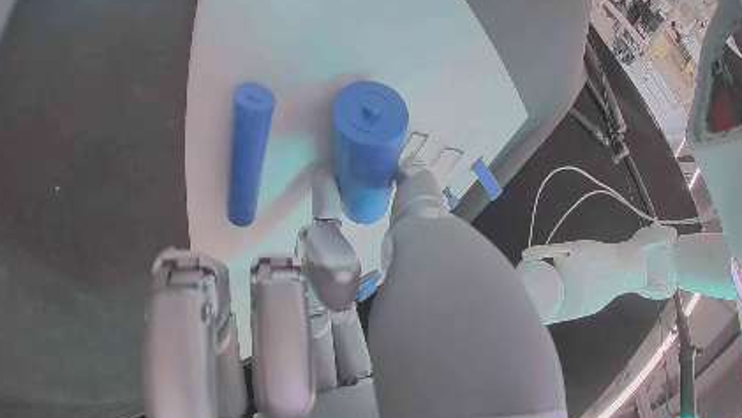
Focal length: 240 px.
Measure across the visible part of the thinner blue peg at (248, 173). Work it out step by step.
Actual size ≈ 4.9 cm
Edges: (244, 226), (255, 84)
Size in pixels = √((255 - 244)² + (226 - 84)²) = 142 px
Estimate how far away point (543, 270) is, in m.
0.32
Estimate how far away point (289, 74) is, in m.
0.08
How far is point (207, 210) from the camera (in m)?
0.10
